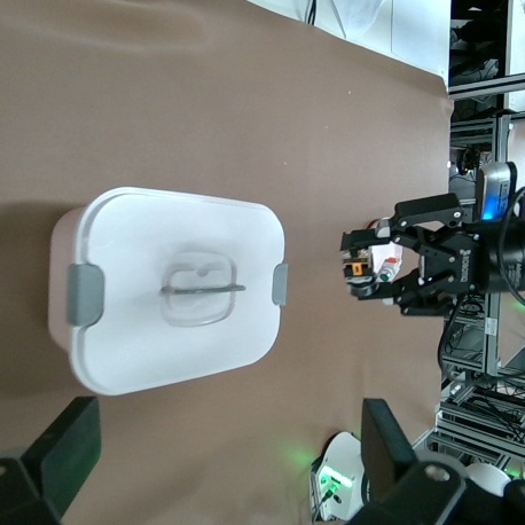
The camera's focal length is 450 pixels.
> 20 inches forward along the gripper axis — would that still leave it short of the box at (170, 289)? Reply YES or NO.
NO
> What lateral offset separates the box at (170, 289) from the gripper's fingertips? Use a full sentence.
Lining my fingers up with the box at (170, 289) takes a sideways move of 3.8 inches to the left.
